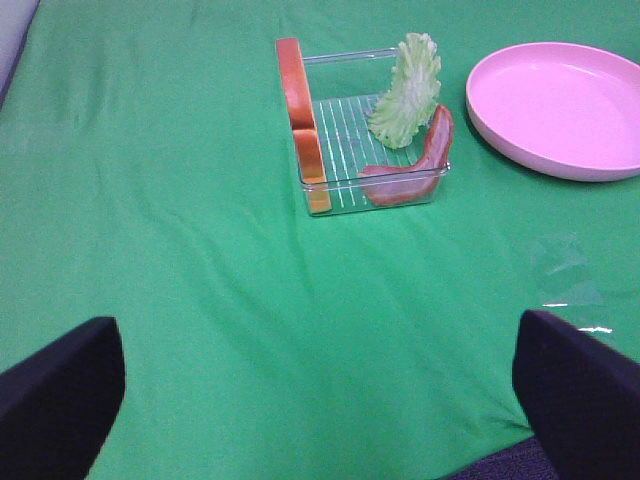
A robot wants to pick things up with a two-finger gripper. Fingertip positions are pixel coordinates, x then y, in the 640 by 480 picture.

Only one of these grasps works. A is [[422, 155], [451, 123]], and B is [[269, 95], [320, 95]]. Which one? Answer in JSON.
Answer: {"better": "B", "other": "off_balance"}

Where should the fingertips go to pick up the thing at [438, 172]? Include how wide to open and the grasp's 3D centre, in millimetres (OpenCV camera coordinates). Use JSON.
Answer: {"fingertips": [[261, 114], [333, 106]], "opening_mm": 59, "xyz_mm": [-17, -88, 403]}

